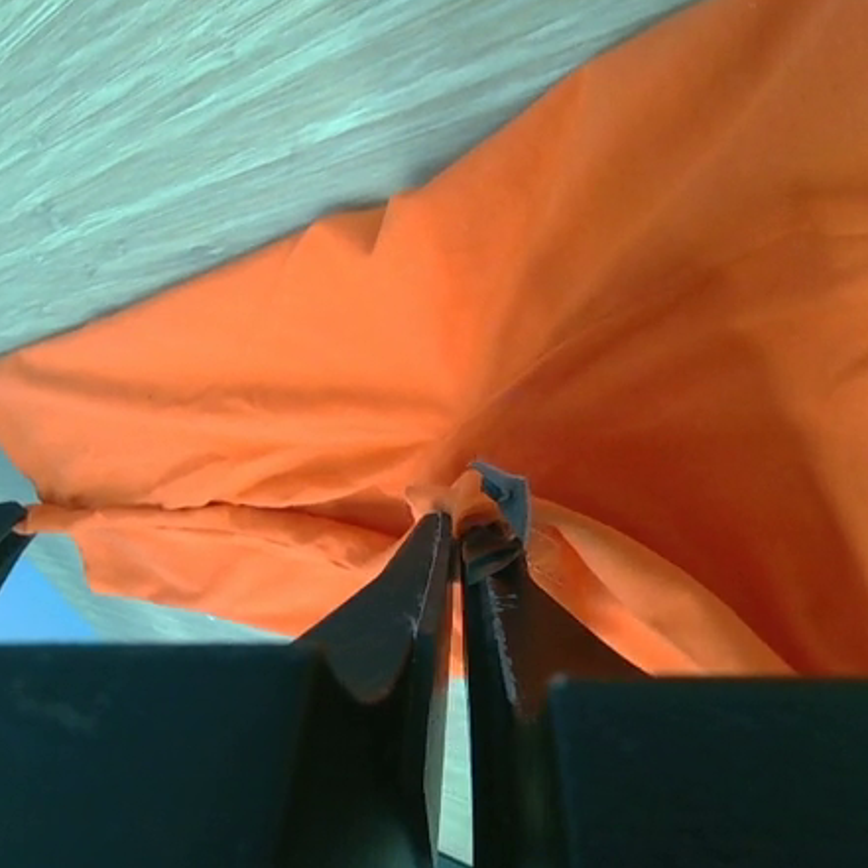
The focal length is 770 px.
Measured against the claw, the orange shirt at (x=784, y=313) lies right.
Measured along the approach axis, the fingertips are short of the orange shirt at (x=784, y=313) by 1.8 in.
